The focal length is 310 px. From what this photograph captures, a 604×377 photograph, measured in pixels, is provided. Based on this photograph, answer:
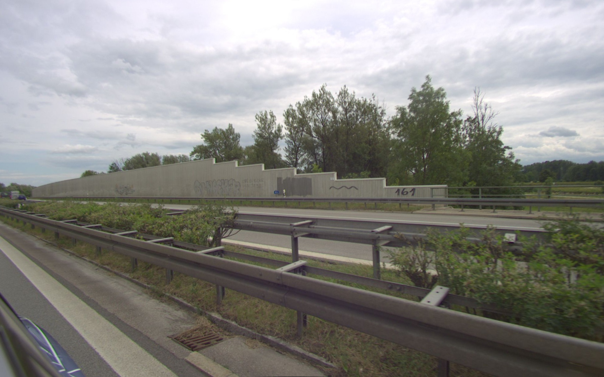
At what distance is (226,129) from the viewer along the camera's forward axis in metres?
77.4

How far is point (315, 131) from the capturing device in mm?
47884

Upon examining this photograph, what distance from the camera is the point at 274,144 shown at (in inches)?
2569

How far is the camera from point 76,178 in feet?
215

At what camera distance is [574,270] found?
7.44 feet

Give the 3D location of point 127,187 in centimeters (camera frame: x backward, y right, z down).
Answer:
(-4738, -2564, 5)

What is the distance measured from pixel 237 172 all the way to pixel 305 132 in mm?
23237

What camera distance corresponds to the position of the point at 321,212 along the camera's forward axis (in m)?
18.2

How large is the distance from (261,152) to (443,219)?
57363 millimetres

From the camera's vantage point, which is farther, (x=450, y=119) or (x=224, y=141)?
(x=224, y=141)

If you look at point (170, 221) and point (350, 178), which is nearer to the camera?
point (170, 221)

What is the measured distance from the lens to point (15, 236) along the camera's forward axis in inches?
452

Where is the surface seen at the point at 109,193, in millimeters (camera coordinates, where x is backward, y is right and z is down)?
(-52486, -31432, 896)

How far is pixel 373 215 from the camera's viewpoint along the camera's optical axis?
15.6m

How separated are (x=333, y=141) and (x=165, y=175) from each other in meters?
26.1

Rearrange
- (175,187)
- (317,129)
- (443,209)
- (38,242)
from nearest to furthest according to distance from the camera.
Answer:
(38,242) < (443,209) < (175,187) < (317,129)

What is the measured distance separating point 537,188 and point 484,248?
1439cm

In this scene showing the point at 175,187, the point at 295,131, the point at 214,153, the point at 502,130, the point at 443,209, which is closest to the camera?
the point at 443,209

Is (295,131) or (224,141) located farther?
(224,141)

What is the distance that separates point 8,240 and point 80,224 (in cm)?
447

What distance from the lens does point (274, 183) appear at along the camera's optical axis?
85.9ft

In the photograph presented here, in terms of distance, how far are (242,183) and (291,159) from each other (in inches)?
1264

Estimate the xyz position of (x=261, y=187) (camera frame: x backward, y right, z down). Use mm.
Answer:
(-27210, -3087, -21)
